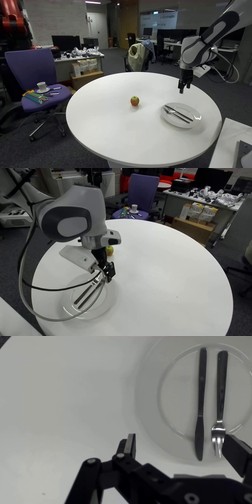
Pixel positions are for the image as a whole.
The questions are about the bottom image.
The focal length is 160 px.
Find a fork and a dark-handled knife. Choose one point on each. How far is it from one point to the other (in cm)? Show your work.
Fork: pixel (220, 391), depth ≈ 28.9 cm
Dark-handled knife: pixel (201, 403), depth ≈ 29.7 cm
Offset in the image plane ≈ 3.8 cm
Depth offset = 29.7 - 28.9 = 0.8 cm
Straight-line distance = √(offset in the image plane² + depth offset²) = √(3.8² + 0.8²) = 3.9 cm
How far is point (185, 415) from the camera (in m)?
0.309
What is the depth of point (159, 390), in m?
0.302
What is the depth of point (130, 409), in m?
0.320
